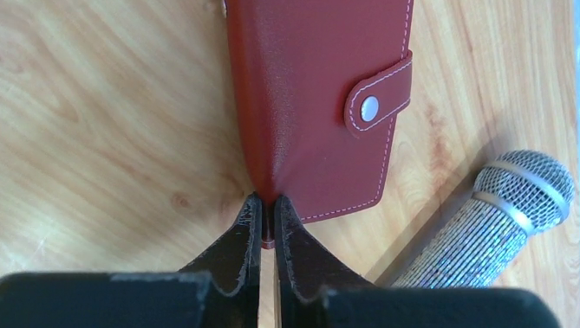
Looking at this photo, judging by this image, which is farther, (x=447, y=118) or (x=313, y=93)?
(x=447, y=118)

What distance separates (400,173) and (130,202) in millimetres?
141

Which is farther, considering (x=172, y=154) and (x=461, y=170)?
(x=461, y=170)

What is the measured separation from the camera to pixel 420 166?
0.707ft

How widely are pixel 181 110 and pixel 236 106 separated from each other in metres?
0.019

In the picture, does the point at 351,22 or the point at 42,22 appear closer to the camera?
the point at 42,22

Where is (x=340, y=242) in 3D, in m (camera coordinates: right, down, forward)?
(0.026, 0.042, 0.200)

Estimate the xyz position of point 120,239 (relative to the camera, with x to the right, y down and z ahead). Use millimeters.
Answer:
(-62, 27, 133)

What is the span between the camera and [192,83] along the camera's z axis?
12.8 cm

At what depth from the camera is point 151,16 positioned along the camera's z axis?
0.114 m

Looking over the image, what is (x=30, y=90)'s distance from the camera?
0.103m

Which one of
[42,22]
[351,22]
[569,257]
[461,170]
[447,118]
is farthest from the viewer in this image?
[569,257]

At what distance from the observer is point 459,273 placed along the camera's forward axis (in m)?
0.210

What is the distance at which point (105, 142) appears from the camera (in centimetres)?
11.9

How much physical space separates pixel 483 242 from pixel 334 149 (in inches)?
4.77

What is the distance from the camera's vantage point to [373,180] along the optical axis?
16.7 centimetres

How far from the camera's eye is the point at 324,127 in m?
0.142

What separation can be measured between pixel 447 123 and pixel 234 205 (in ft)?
0.437

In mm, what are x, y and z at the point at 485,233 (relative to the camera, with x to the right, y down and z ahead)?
(109, 39, 214)

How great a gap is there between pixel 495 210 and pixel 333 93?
0.138 m

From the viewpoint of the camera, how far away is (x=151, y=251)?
14.2 centimetres

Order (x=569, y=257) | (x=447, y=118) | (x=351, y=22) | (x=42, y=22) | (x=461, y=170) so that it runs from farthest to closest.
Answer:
1. (x=569, y=257)
2. (x=461, y=170)
3. (x=447, y=118)
4. (x=351, y=22)
5. (x=42, y=22)

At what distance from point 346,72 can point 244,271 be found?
0.086 metres
